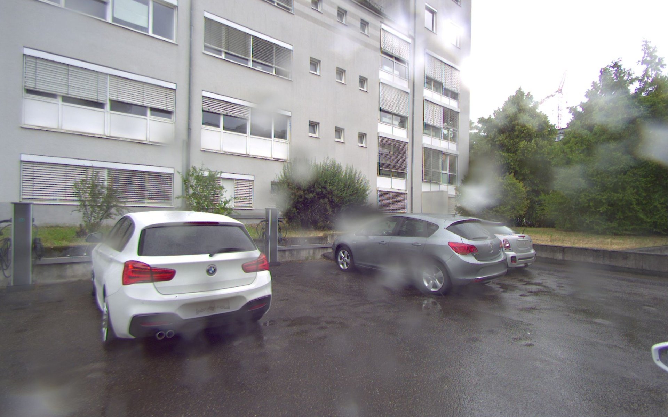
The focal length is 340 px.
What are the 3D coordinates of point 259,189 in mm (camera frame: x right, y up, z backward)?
(-3460, 922, -15302)

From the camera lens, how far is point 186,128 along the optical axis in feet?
43.2

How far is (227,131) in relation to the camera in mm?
14429

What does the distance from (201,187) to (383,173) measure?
11.7 metres

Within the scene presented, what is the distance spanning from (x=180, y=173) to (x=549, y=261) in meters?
12.8

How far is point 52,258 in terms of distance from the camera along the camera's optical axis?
646 cm

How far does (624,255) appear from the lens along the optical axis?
8549mm

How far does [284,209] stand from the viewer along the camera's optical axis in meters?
11.8

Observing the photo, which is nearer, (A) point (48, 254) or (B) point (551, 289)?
(A) point (48, 254)

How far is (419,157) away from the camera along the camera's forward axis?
75.1 ft

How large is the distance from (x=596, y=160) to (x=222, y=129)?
56.6 feet

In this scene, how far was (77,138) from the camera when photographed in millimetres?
11057

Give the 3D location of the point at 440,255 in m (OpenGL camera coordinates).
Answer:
(1.92, -0.79, -6.33)

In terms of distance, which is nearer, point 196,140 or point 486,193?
point 196,140

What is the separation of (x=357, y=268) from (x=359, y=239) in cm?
88

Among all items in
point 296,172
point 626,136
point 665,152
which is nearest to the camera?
point 296,172

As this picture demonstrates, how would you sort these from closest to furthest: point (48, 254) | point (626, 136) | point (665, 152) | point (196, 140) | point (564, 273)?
point (48, 254), point (564, 273), point (196, 140), point (665, 152), point (626, 136)

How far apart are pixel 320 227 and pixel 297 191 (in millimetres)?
1551

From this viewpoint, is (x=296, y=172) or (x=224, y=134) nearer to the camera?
(x=296, y=172)

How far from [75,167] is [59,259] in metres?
6.13

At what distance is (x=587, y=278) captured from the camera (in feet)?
26.1

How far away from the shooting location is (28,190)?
1041 centimetres

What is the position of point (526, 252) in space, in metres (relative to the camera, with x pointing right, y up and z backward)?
(4.93, -1.03, -8.87)
